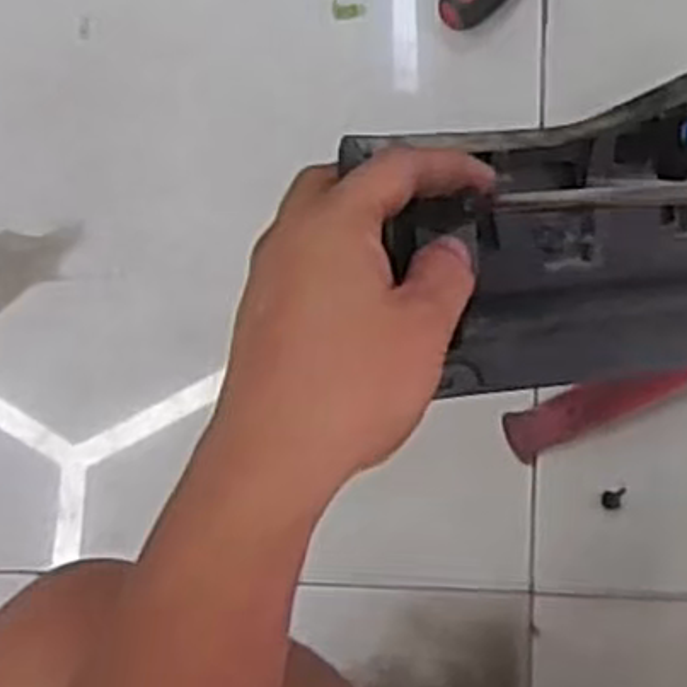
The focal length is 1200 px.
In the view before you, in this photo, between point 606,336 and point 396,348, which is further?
point 606,336

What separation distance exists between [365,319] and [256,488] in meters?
0.06

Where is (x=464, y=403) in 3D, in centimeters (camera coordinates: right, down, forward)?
(7.7, 3.8, 76.2)

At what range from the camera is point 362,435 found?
362mm

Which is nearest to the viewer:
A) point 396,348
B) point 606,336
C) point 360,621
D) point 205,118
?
point 396,348

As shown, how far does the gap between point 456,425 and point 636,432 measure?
0.11 meters

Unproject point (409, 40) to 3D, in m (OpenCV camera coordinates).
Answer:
(0.045, -0.205, 0.808)

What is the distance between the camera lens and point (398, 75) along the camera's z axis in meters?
0.81

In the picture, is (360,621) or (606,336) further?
(360,621)

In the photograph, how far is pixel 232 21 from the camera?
0.83m

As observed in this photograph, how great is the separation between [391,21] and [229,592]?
54.9cm

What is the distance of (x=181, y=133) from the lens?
2.702 ft

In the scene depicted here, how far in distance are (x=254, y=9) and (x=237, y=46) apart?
2.9 centimetres

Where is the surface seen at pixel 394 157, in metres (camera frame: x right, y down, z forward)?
(0.017, -0.062, 0.400)

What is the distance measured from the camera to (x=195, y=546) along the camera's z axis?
0.36 m

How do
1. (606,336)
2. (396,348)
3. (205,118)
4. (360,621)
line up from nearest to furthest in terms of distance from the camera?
(396,348) → (606,336) → (360,621) → (205,118)

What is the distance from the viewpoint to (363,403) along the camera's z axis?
362 mm

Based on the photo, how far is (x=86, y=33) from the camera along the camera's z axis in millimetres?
840

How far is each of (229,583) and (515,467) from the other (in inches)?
16.96

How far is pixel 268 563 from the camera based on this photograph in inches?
13.99

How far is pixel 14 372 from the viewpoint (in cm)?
81.6

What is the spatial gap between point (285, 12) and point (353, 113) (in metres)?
0.09
